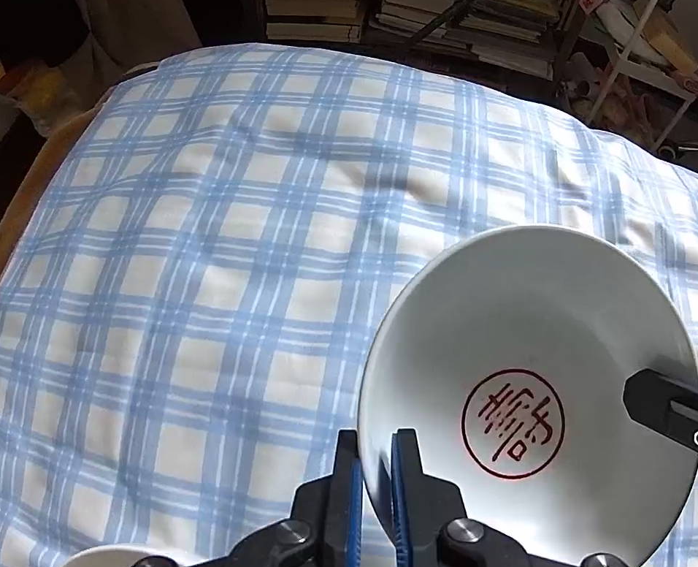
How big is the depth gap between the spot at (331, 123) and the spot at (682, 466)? roughly 8.8 in
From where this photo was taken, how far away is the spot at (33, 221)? roughly 12.7 in
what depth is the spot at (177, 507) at roughly 8.2 in
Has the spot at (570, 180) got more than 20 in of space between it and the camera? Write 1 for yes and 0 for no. 0
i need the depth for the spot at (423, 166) roughly 12.3 in
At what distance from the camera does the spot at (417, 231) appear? roughly 11.3 in
